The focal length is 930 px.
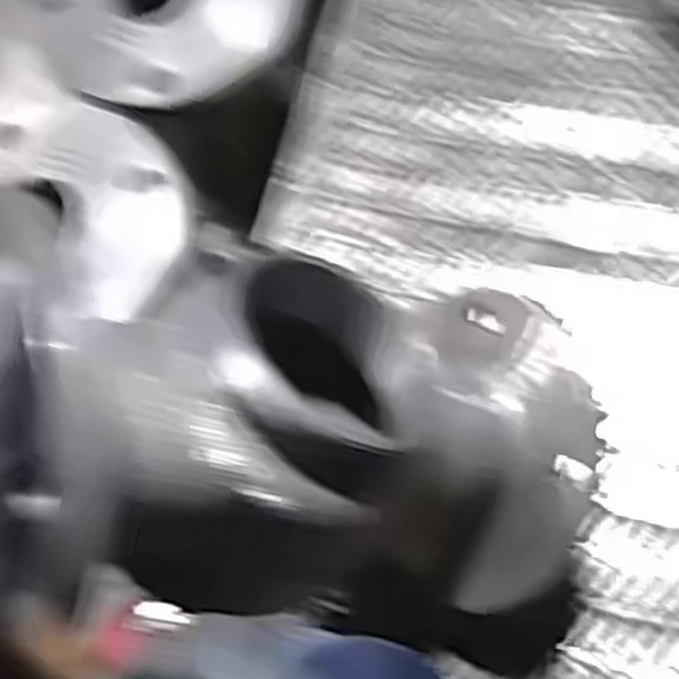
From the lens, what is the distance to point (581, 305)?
60.2cm

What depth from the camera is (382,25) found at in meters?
0.72

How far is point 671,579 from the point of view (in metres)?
0.52

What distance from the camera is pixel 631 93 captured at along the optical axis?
664 mm

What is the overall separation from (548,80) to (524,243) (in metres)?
0.13

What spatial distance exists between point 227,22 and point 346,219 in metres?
0.14

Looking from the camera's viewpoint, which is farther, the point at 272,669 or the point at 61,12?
the point at 61,12

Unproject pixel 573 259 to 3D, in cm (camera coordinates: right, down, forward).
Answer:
(15.4, -5.2, 61.3)

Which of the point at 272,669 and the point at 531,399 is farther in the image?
the point at 531,399

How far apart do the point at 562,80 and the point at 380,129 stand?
13.3 centimetres

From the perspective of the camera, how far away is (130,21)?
66.0 cm

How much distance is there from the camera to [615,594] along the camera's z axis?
521mm

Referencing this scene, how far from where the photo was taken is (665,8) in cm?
68.1

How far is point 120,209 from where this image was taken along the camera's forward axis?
61.5 centimetres

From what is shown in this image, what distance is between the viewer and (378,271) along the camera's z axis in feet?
2.11

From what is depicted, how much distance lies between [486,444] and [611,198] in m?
0.24

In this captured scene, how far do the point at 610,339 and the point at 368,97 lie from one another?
247 millimetres

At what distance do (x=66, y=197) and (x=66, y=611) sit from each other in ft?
1.22

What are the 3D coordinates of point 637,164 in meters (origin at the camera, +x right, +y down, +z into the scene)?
(0.204, -0.118, 0.641)

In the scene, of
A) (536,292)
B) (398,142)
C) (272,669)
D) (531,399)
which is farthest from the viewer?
(398,142)

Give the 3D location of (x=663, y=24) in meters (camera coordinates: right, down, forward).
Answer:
(0.231, -0.221, 0.677)

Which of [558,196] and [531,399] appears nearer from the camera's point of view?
[531,399]

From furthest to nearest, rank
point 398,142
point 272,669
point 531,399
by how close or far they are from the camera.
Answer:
1. point 398,142
2. point 531,399
3. point 272,669
